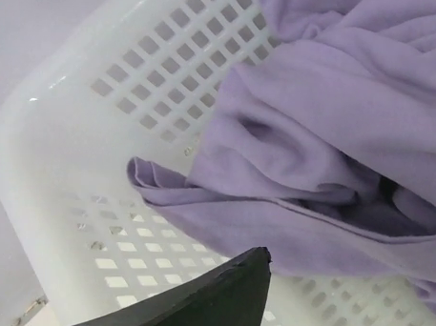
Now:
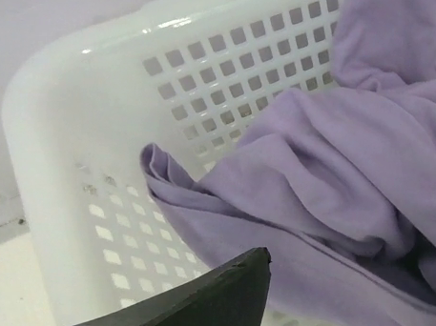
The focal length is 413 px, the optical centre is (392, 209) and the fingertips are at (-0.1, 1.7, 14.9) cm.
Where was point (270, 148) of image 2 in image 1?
[219, 129]
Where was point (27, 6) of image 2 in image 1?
out of view
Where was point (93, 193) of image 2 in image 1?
[85, 214]
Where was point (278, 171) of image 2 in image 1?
[231, 148]
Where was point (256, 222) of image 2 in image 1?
[239, 200]
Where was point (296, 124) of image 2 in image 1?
[245, 97]
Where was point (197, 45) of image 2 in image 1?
[130, 54]
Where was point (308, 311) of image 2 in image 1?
[309, 269]
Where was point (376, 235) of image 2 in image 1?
[328, 181]
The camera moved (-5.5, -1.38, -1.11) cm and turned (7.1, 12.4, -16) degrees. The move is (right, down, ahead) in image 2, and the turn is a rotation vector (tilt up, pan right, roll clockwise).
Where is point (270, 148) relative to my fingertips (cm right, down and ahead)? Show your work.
Same point in image 1: (219, 129)
Lens distortion: small
Corrected for the turn = (219, 129) rotated by (-7.1, -12.4, 16) degrees = (135, 113)
Parallax in x = 135 - 270 = -135 px
Pixels from centre = 135 - 392 = -257 px
Depth = (focal length * move right - pixels from centre * move ahead) / parallax = (413 * (-5.5) - (-257) * (-1.11)) / (-135) = (-2271.5 - 285.27) / (-135) = -2556.77 / (-135) = 18.9 cm
Right of the camera = (x - centre x) * depth / focal length = (270 - 392) * 18.9 / 413 = -5.6 cm
Down from the camera = (y - centre y) * depth / focal length = (148 - 209) * 18.9 / 413 = -2.8 cm
Offset = (right, down, depth) - fingertips = (-5.6, -2.8, 18.9) - (-0.1, 1.7, 14.9) = (-5.5, -4.5, 4.0) cm
Between the fingers? no
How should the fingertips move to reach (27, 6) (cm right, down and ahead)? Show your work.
Same point in image 1: out of view, so can't triangulate
Depth by eye: about 16.5 cm
Right of the camera = (x - centre x) * depth / focal length = (27 - 392) * 16.5 / 413 = -14.6 cm
Down from the camera = (y - centre y) * depth / focal length = (6 - 209) * 16.5 / 413 = -8.1 cm
Offset = (right, down, depth) - fingertips = (-14.6, -8.1, 16.5) - (-0.1, 1.7, 14.9) = (-14.5, -9.8, 1.6) cm
Between the fingers? no
